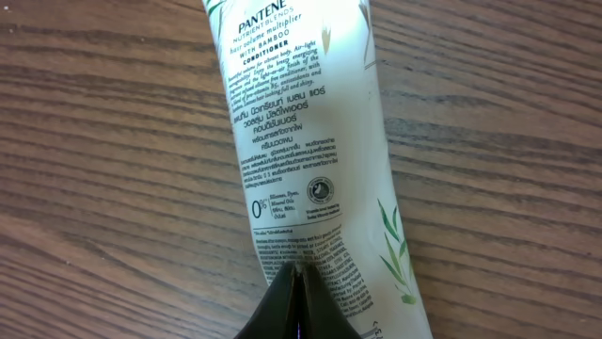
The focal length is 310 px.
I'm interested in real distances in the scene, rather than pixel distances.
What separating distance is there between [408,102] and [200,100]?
9.4 cm

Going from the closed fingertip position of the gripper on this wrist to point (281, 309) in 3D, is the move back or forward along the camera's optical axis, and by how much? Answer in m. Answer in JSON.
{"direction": "back", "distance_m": 0.030}

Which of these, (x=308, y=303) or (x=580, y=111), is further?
(x=580, y=111)

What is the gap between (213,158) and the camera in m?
0.143

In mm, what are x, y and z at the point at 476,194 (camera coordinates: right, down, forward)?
(79, 12, 135)

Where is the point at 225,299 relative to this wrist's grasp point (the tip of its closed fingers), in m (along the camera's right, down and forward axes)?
(-0.035, 0.029, 0.054)

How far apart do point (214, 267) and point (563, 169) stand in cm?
16.4

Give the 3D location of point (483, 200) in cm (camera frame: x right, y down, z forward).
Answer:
(8.2, 1.4, 13.5)

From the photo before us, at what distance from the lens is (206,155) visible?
0.143 m

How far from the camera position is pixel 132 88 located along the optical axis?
14.3cm

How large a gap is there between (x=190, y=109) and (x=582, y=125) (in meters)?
0.173

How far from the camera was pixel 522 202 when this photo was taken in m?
0.134

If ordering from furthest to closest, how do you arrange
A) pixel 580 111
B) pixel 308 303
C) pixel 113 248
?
pixel 113 248 > pixel 580 111 > pixel 308 303

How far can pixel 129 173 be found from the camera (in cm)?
14.7

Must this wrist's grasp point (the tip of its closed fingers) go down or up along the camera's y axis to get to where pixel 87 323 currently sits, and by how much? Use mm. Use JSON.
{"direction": "down", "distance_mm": 45}

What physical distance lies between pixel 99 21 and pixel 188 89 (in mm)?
53

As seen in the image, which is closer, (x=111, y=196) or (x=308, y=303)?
(x=308, y=303)

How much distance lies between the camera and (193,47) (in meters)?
0.139

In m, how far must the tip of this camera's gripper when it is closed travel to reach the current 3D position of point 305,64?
0.068

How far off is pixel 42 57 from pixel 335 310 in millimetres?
174

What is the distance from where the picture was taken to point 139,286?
15.2 centimetres

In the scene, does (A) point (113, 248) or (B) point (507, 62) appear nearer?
(B) point (507, 62)

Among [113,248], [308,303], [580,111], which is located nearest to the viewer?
[308,303]

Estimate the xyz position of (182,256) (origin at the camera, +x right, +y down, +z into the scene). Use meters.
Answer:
(-0.056, 0.043, 0.148)

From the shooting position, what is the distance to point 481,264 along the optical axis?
137 mm

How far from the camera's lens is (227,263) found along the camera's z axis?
14.7cm

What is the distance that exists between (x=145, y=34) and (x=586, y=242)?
219 millimetres
